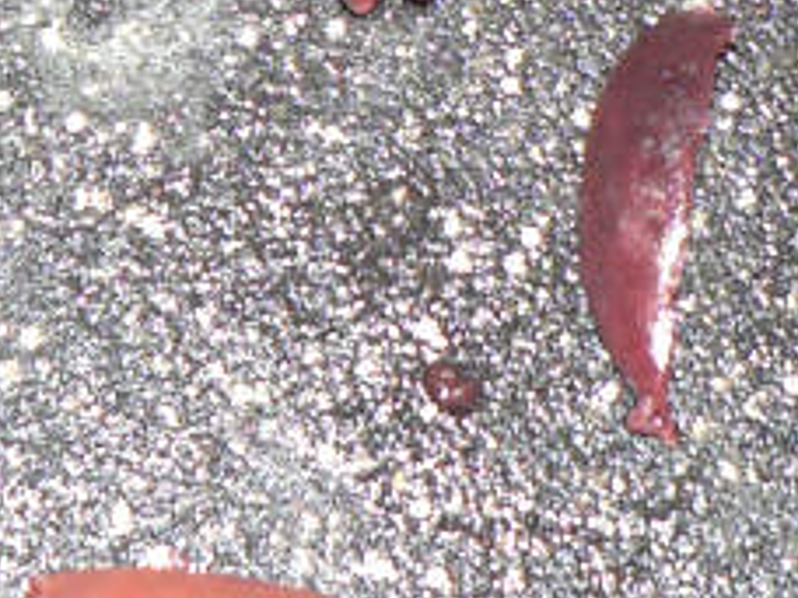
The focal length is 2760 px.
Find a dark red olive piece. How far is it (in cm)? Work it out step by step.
Location: (645, 197)
Edge pixels: (628, 424), (673, 12)
Apparent span = sqrt((673 - 628)**2 + (424 - 12)**2) = 414 px
Actual span ~ 1.8 cm
Distance = focal length * actual span / apparent span = 2760 * 1.8 / 414 = 12.0 cm
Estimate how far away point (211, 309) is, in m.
0.123
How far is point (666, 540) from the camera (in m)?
0.121
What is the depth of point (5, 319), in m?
0.122
